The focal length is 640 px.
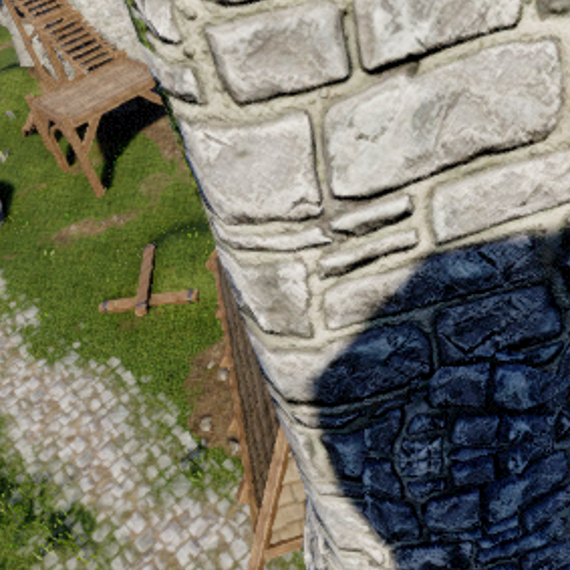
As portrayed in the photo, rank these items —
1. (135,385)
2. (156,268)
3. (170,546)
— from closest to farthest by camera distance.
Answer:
(170,546) → (135,385) → (156,268)

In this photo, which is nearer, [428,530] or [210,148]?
[210,148]

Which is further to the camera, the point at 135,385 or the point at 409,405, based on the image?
the point at 135,385

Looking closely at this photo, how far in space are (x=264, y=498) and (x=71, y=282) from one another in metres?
14.2

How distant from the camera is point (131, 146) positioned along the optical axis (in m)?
25.2

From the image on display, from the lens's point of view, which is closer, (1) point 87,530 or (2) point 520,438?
(2) point 520,438

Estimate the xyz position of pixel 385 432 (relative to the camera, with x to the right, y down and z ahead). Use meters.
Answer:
(0.65, 0.90, 4.17)

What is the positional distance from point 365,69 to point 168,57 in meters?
0.81

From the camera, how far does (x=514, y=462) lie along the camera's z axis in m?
4.44

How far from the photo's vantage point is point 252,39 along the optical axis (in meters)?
2.41

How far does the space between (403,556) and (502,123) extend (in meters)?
3.46

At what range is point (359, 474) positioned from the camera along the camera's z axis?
4.48 metres

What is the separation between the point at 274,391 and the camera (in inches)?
166

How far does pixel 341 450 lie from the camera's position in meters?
4.30

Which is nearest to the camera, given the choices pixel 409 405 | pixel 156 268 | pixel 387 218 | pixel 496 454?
pixel 387 218

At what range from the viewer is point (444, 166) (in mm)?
2975

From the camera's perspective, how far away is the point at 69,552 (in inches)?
550

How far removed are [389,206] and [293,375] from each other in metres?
1.27

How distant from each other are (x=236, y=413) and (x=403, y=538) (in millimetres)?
5083

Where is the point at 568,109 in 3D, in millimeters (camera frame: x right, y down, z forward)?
(1342, -832, 2894)

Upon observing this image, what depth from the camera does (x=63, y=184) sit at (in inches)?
973

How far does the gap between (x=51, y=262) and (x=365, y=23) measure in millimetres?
20485

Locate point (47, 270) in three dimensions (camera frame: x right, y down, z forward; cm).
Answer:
(-755, -59, 2112)
